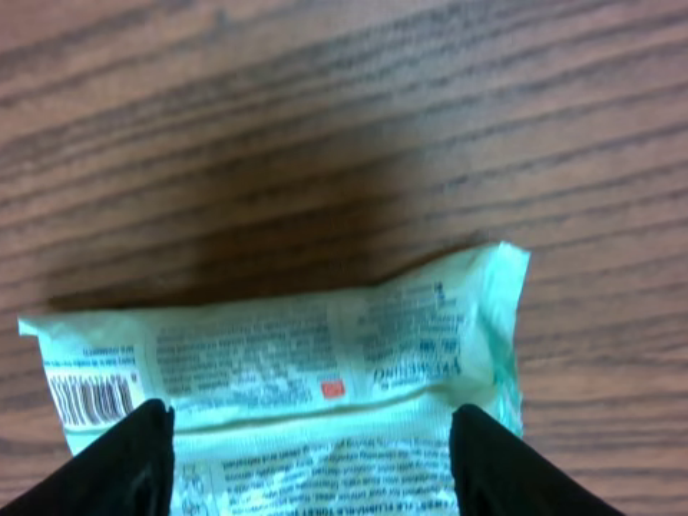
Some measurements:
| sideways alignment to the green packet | left: 0.2 centimeters |
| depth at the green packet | 10.5 centimeters |
